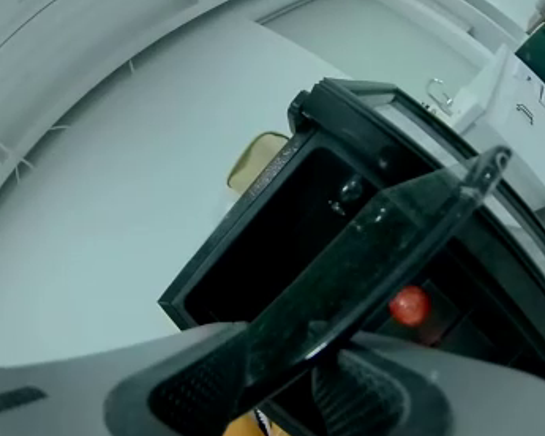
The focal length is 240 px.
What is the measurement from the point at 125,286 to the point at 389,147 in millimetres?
1251

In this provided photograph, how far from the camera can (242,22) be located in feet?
5.081

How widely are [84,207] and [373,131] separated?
59.77 inches

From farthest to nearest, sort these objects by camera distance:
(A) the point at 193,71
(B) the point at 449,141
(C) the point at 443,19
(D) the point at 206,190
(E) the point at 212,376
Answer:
(C) the point at 443,19 → (A) the point at 193,71 → (D) the point at 206,190 → (B) the point at 449,141 → (E) the point at 212,376

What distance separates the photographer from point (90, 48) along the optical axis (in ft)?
3.908

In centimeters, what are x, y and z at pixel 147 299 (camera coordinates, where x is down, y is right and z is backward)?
(38.9, -59.1, -102.8)

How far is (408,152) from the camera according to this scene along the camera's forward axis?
20.4cm

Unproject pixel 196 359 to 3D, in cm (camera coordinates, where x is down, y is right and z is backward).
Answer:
(4.5, -2.4, -6.8)

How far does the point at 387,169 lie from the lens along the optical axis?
226 millimetres

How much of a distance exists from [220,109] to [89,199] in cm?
93.0

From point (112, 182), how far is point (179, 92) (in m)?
0.694

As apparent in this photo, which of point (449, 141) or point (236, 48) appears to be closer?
point (449, 141)

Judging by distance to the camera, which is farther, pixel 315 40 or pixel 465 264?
pixel 315 40

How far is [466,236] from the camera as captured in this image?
0.671ft

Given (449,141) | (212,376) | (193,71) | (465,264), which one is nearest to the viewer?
(212,376)

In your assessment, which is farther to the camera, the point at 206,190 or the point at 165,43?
the point at 165,43

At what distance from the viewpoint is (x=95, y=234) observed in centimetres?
112.0

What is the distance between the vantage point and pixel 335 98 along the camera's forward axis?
0.729 feet

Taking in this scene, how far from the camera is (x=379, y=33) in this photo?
1.767 metres

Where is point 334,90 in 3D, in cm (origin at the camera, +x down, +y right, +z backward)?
(-13.1, 6.3, -22.0)

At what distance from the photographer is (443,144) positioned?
0.430 meters

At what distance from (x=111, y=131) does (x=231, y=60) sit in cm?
92.1

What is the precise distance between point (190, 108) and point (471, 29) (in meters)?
3.274
